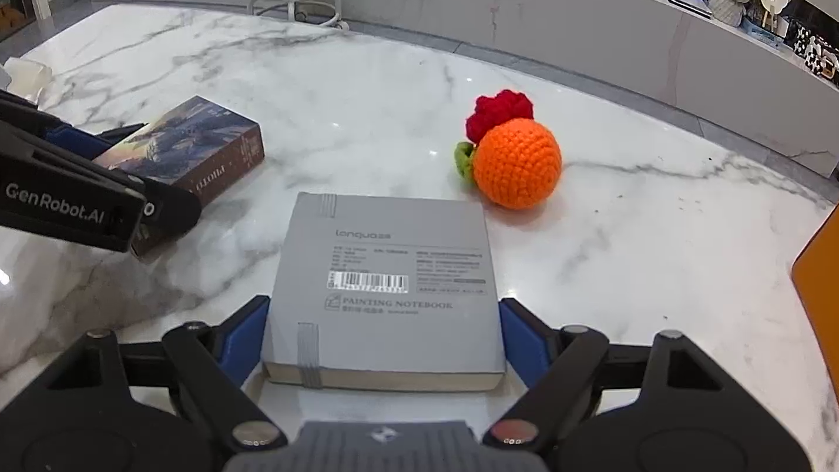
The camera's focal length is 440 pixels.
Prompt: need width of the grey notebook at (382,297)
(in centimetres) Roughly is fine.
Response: I'd say 7cm.

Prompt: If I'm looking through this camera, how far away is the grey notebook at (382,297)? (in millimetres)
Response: About 134mm.

